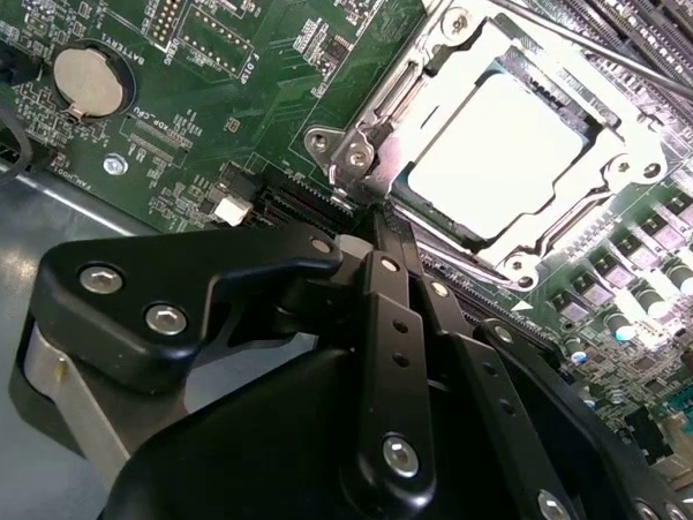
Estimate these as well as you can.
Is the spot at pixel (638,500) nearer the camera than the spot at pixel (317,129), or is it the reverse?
the spot at pixel (638,500)
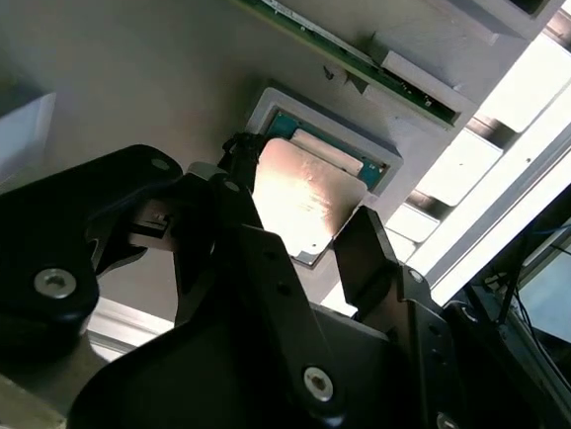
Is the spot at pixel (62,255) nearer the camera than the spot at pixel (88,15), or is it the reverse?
the spot at pixel (62,255)
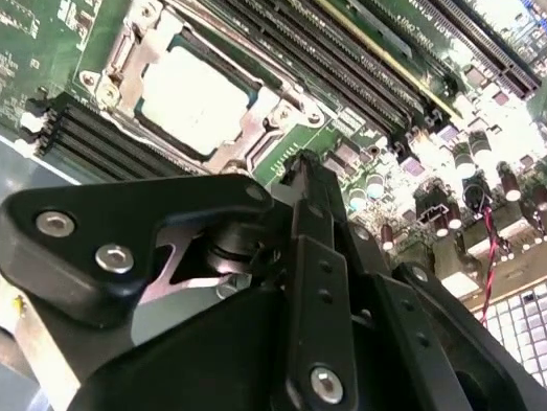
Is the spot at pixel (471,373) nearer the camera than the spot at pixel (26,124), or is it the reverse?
the spot at pixel (471,373)
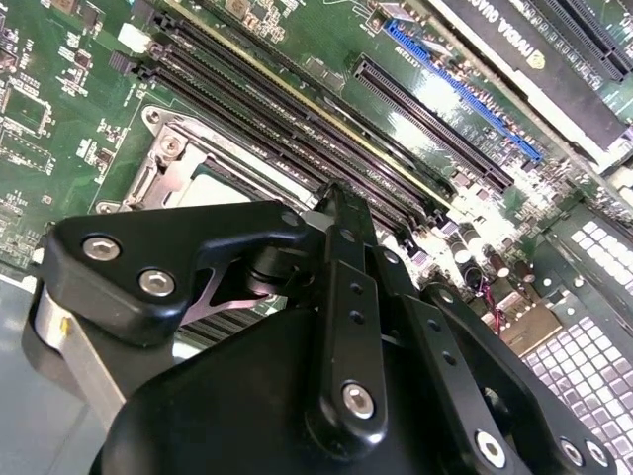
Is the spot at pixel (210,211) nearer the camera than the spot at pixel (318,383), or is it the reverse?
the spot at pixel (318,383)
